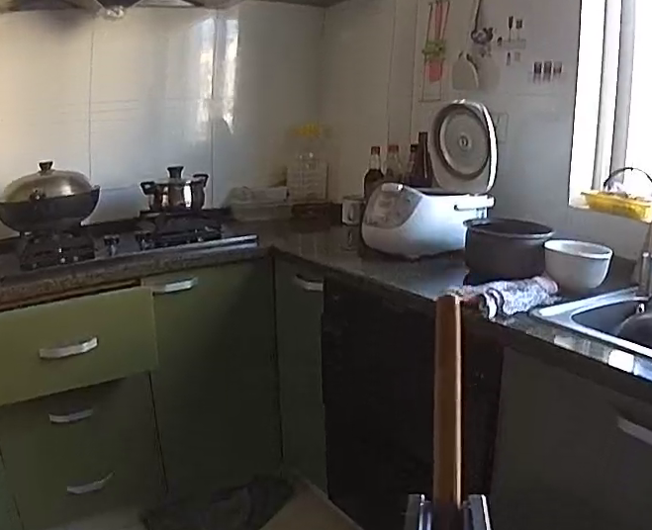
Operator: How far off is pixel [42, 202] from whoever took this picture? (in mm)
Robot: Close to 1550 millimeters.
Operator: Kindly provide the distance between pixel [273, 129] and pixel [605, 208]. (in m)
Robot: Straight line: 1.325 meters.
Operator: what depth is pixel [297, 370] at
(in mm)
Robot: Approximately 1718 millimeters.
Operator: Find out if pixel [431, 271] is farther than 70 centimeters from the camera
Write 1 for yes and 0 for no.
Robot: 1
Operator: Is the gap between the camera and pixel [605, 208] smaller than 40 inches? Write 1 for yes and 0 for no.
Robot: 0
